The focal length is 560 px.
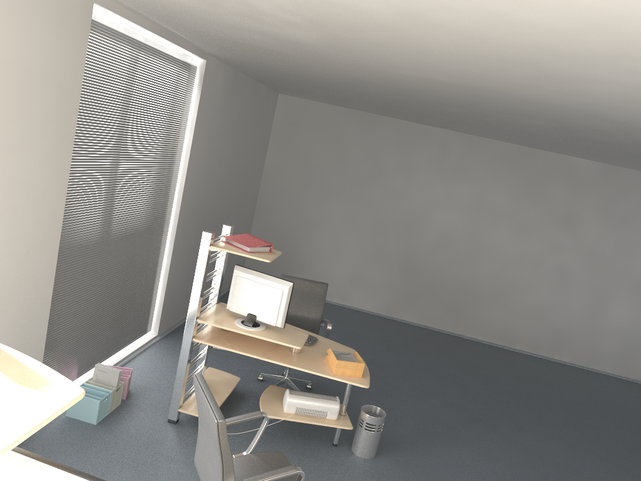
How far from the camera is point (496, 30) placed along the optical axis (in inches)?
91.0

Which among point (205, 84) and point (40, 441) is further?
point (205, 84)

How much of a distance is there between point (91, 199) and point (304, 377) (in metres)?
2.85

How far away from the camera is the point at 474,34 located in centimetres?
246

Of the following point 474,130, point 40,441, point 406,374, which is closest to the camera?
point 40,441

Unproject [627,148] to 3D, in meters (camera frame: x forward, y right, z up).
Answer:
(5.48, 3.03, 0.91)

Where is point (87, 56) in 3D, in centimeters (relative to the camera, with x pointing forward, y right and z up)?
(366, -154, 121)

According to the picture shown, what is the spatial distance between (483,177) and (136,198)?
5247 mm

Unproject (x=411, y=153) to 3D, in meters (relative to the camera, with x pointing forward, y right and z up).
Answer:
(8.29, 1.36, 1.30)

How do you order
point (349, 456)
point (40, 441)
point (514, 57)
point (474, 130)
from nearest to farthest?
point (514, 57) < point (40, 441) < point (349, 456) < point (474, 130)

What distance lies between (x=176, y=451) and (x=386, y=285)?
5.08 metres

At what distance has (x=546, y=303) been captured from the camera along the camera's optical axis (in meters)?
8.28

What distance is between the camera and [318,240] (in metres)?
8.68

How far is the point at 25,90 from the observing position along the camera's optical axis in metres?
3.07

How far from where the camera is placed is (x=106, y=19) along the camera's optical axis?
389 centimetres

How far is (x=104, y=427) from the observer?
163 inches

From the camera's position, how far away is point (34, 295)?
3612mm

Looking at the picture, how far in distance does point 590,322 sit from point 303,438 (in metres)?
5.51

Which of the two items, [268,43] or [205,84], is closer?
[268,43]

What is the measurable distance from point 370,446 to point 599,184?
5.56 metres

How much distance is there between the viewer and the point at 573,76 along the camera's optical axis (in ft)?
9.35

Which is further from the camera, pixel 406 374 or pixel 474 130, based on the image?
pixel 474 130

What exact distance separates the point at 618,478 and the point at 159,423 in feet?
13.7
